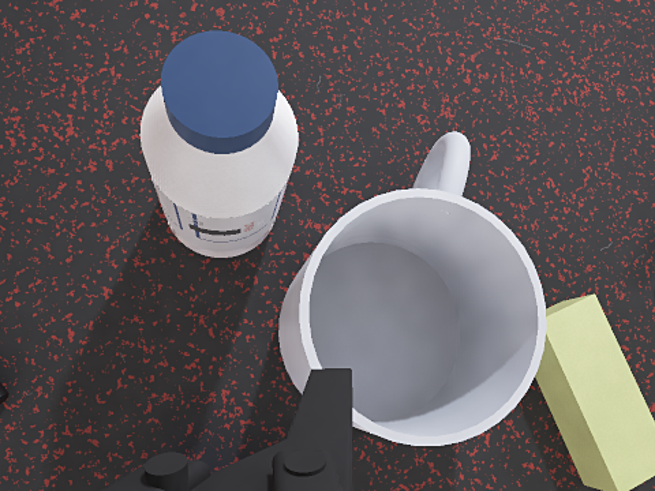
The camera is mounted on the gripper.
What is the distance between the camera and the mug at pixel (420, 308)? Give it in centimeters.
Maybe 29.3 centimeters.

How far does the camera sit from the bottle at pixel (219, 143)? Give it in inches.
Around 6.9 inches.

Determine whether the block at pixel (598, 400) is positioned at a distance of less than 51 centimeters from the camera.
yes

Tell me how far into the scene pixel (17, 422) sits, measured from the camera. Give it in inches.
Around 10.4 inches.

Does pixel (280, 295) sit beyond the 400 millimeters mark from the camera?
no

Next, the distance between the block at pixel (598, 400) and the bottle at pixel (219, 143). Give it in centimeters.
Somewhere around 19.6 centimeters.

